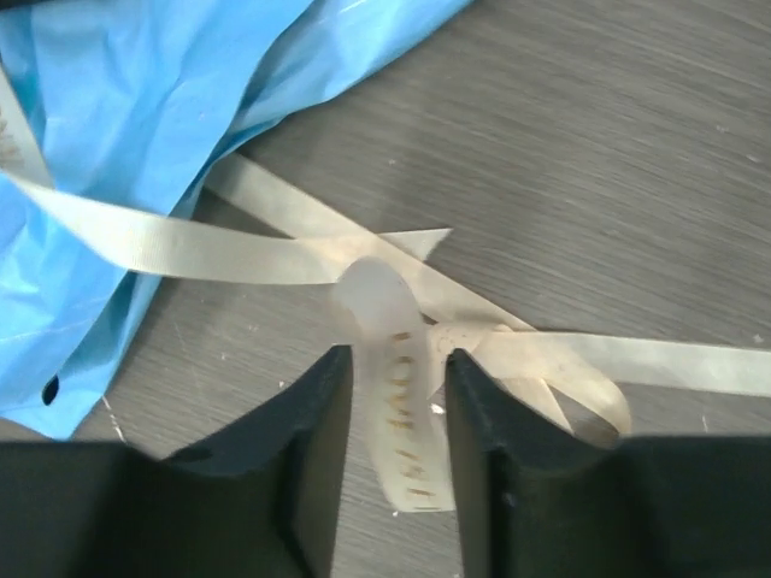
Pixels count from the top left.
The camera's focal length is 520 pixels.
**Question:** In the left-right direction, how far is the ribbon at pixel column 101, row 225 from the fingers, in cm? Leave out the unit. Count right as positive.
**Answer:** -11.4

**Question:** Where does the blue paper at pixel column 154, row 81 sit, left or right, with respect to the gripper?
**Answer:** left

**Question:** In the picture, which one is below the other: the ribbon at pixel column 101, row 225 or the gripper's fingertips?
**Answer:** the gripper's fingertips

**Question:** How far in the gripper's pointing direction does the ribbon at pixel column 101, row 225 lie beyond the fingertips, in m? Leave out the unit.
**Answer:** 0.067

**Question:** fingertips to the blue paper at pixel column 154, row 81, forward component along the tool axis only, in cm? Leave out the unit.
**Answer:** 12.4

